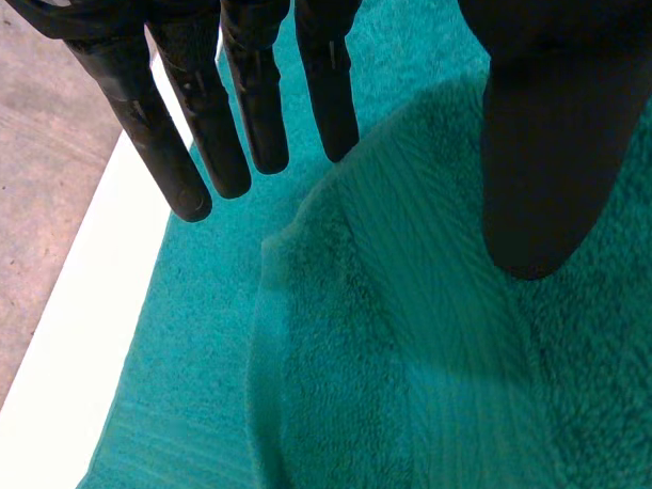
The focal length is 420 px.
Q: How far back from the lens is point column 8, row 423?
[A] 0.206 metres
[B] 0.434 metres
A: [B]
Q: Is the distance from the camera to point column 78, row 330 greater than the distance to point column 42, row 159?
[A] Yes
[B] No
A: [B]
Q: Please tell me the depth of point column 58, row 363 as seen from the camera.
[A] 0.269 metres
[B] 0.402 metres
A: [B]
Q: Length of the straight line joining point column 8, row 423 and point column 18, row 441?
[A] 0.054 metres
[B] 0.035 metres
A: [A]
Q: Which object has the greater depth, point column 18, row 441 or point column 4, row 241?
[A] point column 18, row 441
[B] point column 4, row 241
A: [B]
Q: From where this photo was taken, how far away is point column 67, row 331?
[A] 0.129 metres
[B] 0.417 metres
[C] 0.232 metres
A: [B]
